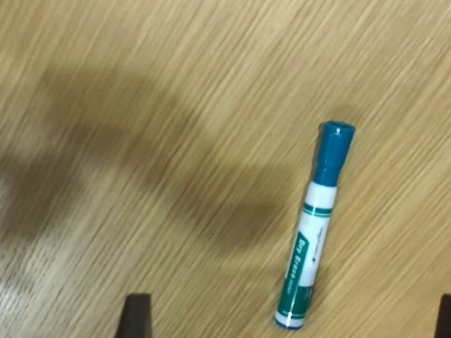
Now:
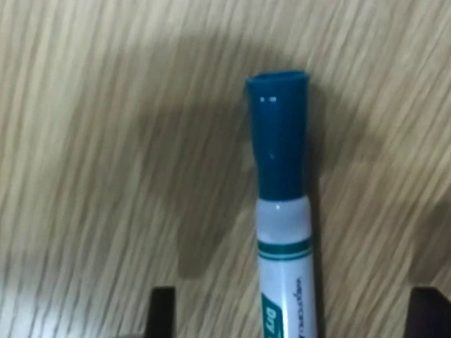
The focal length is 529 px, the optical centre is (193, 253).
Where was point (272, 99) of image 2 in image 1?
[336, 136]
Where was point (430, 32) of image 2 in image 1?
[414, 122]
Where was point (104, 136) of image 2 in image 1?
[241, 130]
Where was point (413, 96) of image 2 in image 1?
[397, 150]
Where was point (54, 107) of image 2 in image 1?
[221, 108]
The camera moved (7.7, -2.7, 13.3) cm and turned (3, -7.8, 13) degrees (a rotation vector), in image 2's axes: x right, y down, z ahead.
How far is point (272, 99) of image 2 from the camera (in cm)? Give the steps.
Same point in image 1: (336, 136)
Lens distortion: small
With the camera's turn undone = (336, 136) rotated by (-3, 7.8, -13) degrees = (385, 122)
Disparity in x = 385 - 272 = 113 px
Pixels from centre = 385 - 193 = 192 px
Depth = (focal length * move right - pixels from centre * move ahead) / disparity = (529 * 7.7 - 192 * 13.3) / 113 = (4073.3 - 2553.6) / 113 = 1519.7 / 113 = 13.4 cm
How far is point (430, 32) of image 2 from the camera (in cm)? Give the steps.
Same point in image 1: (414, 122)
Lens distortion: small
With the camera's turn undone = (414, 122) rotated by (-3, 7.8, -13) degrees = (465, 87)
Disparity in y = 87 - 32 = 55 px
Pixels from centre = 87 - 253 = -166 px
Depth = (focal length * move down - pixels from centre * move ahead) / disparity = (529 * (-2.7) - (-166) * 13.3) / 55 = (-1428.3 - (-2207.8)) / 55 = 779.5 / 55 = 14.2 cm
